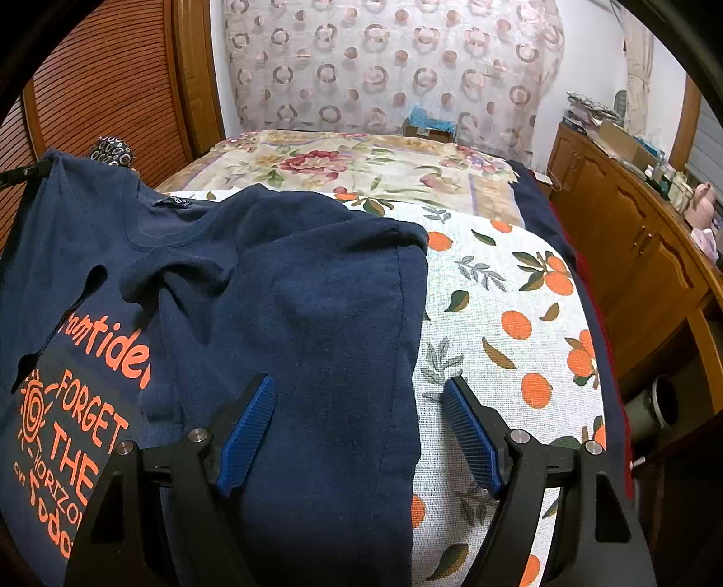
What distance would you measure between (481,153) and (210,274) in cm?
125.7

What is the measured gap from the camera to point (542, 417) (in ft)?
0.374

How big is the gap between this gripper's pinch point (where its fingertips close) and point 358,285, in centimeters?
5.0

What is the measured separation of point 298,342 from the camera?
0.124 meters

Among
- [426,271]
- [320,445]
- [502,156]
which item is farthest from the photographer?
[502,156]

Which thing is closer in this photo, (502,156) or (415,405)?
(415,405)

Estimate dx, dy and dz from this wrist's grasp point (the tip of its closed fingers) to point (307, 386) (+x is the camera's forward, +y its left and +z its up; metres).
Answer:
(-0.016, 0.023, 0.004)

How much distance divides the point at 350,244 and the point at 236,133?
2318 millimetres

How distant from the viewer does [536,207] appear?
2.475 feet

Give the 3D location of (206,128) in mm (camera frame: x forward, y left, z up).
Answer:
(1482, 1106, 1306)

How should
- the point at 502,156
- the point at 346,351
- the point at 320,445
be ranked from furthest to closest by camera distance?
the point at 502,156, the point at 346,351, the point at 320,445

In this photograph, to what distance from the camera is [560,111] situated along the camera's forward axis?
3.625 ft

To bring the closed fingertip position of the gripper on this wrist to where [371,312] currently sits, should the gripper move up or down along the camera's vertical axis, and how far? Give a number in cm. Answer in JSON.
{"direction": "up", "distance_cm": 3.5}

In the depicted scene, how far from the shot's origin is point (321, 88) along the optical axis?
142.3cm

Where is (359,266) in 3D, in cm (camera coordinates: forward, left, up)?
(14.9, 0.0, 2.3)

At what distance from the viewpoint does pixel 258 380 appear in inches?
4.04

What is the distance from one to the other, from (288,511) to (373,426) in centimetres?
4.7

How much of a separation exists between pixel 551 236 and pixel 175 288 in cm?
85.6

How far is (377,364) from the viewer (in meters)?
0.115

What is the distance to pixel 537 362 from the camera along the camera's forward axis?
13.3 centimetres

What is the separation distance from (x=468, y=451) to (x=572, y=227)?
1.719 metres

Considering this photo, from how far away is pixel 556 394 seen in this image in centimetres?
12.0

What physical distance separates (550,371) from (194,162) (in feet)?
4.286

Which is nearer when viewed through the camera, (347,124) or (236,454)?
(236,454)

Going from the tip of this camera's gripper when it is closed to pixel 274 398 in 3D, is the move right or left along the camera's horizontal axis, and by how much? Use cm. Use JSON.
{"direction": "left", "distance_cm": 3.6}

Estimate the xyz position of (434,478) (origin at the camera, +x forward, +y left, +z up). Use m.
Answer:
(0.100, -0.032, -0.072)
